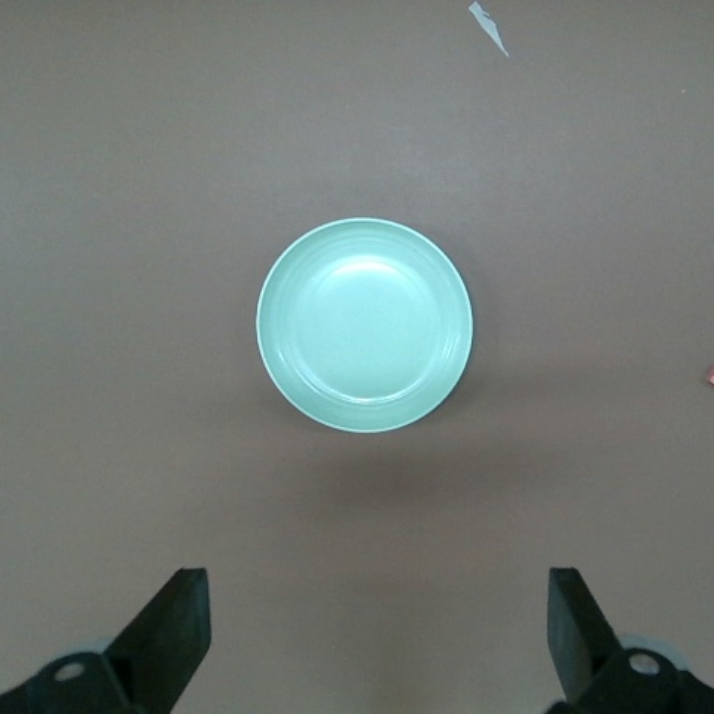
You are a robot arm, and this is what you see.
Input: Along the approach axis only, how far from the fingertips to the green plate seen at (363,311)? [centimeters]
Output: 38.8 centimetres
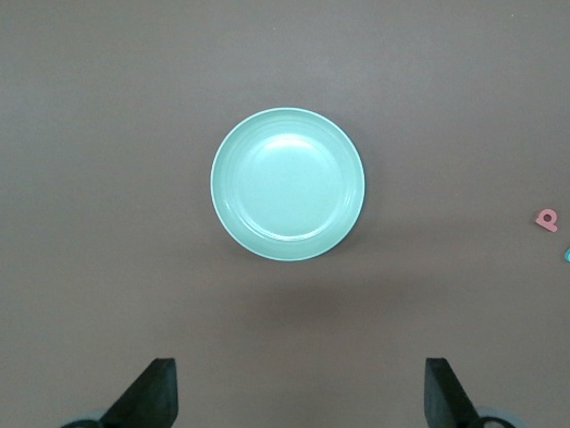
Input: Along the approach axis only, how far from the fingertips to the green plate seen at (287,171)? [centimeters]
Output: 40.1 centimetres
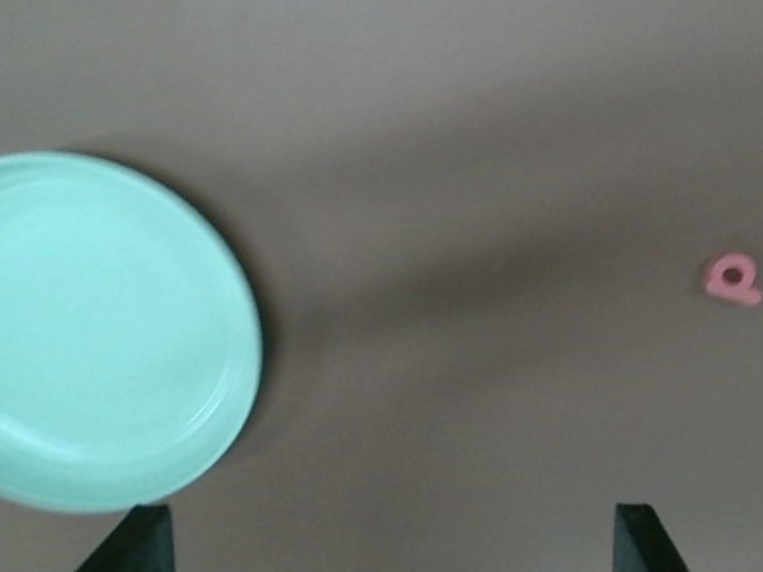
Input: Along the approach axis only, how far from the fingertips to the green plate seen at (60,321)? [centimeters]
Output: 23.5 centimetres
